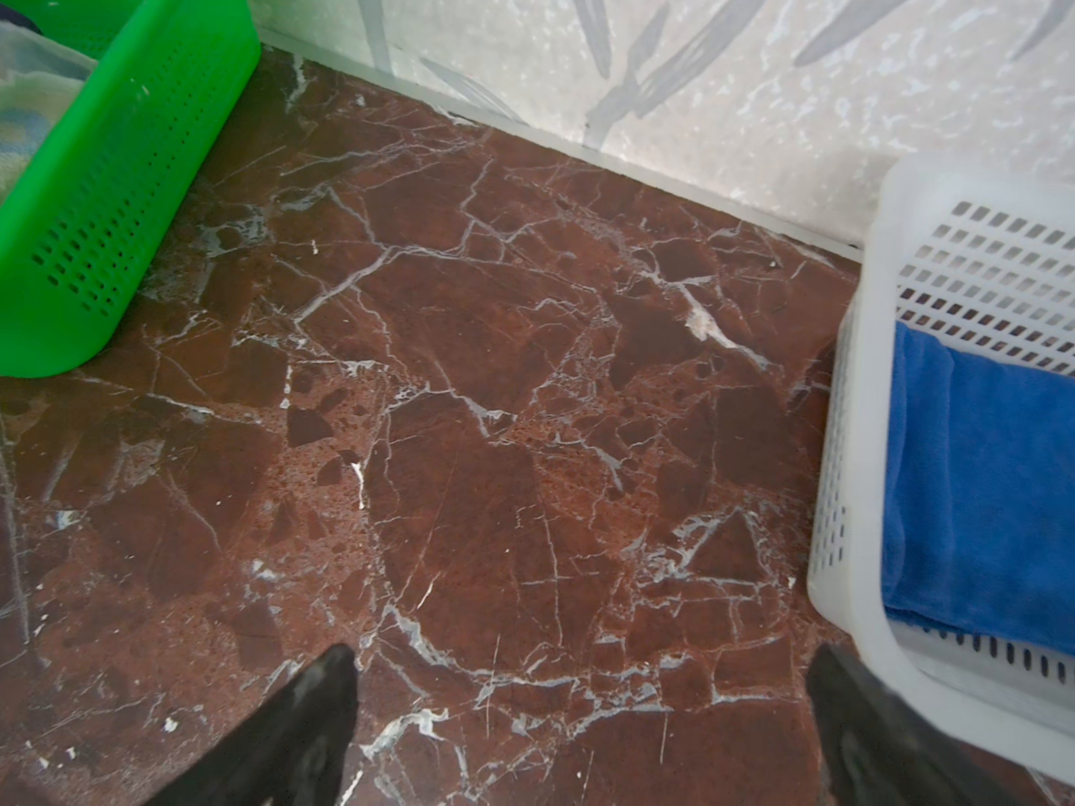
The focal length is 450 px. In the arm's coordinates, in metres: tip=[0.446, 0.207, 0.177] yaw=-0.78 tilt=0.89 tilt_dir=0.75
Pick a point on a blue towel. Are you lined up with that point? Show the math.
Blue towel: pixel (1063, 527)
Where the gripper would land if it went straight down: (557, 638)
Offset right in the image ≈ 0.297 m
Offset up in the image ≈ 0.055 m
Image right, in the arm's axes = (cos(yaw), sin(yaw)) = (cos(-0.78), sin(-0.78)) = (0.711, -0.703)
Image up, in the arm's axes = (-sin(yaw), cos(yaw)) = (0.703, 0.711)
Move = offset right × image right + offset up × image up = 0.297 × (0.711, -0.703) + 0.055 × (0.703, 0.711) = (0.250, -0.170) m
New position = tip + move = (0.446, 0.207) + (0.250, -0.170) = (0.696, 0.037) m
Length of the move = √(0.250² + (-0.170)²) = 0.302 m
Lined up (within 0.02 m)? 0.302 ≥ 0.02, so no
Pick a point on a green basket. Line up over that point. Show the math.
Green basket: pixel (46, 278)
Where the gripper would land if it went straight down: (557, 638)
Offset right in the image ≈ -0.264 m
Offset up in the image ≈ 0.158 m
Image right, in the arm's axes = (cos(yaw), sin(yaw)) = (cos(-0.78), sin(-0.78)) = (0.711, -0.703)
Image up, in the arm's axes = (-sin(yaw), cos(yaw)) = (0.703, 0.711)
Move = offset right × image right + offset up × image up = -0.264 × (0.711, -0.703) + 0.158 × (0.703, 0.711) = (-0.077, 0.298) m
New position = tip + move = (0.446, 0.207) + (-0.077, 0.298) = (0.369, 0.505) m
Length of the move = √((-0.077)² + 0.298²) = 0.308 m
Lined up before the move (within 0.02 m)? 0.308 ≥ 0.02, so no
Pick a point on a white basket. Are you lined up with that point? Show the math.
White basket: pixel (1041, 278)
Where the gripper would land if it went straight down: (557, 638)
Offset right in the image ≈ 0.280 m
Offset up in the image ≈ 0.180 m
Image right, in the arm's axes = (cos(yaw), sin(yaw)) = (cos(-0.78), sin(-0.78)) = (0.711, -0.703)
Image up, in the arm's axes = (-sin(yaw), cos(yaw)) = (0.703, 0.711)
Move = offset right × image right + offset up × image up = 0.280 × (0.711, -0.703) + 0.180 × (0.703, 0.711) = (0.326, -0.069) m
New position = tip + move = (0.446, 0.207) + (0.326, -0.069) = (0.772, 0.138) m
Length of the move = √(0.326² + (-0.069)²) = 0.333 m
Lined up (within 0.02 m)? 0.333 ≥ 0.02, so no
